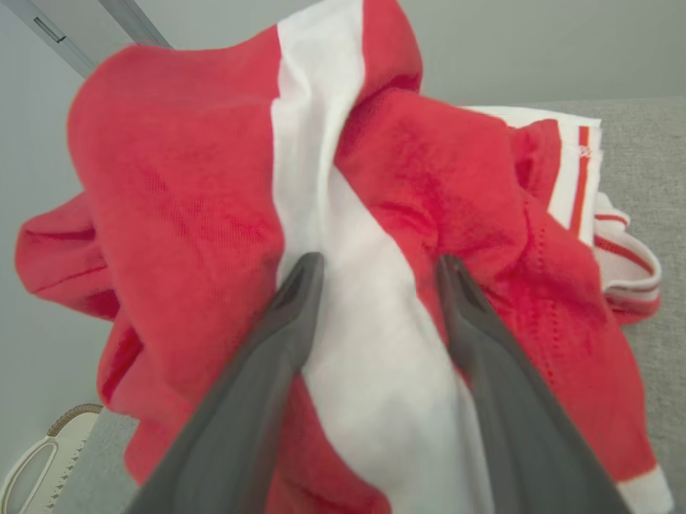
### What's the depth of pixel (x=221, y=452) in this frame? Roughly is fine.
Approximately 6 cm.

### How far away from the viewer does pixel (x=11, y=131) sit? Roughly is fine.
Approximately 45 cm.

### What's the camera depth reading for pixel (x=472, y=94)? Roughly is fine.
Approximately 46 cm.

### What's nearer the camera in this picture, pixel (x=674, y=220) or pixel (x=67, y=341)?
Pixel (x=674, y=220).

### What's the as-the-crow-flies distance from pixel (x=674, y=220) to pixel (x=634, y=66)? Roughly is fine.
Approximately 38 cm.

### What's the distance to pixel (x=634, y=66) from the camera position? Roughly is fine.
Approximately 36 cm.

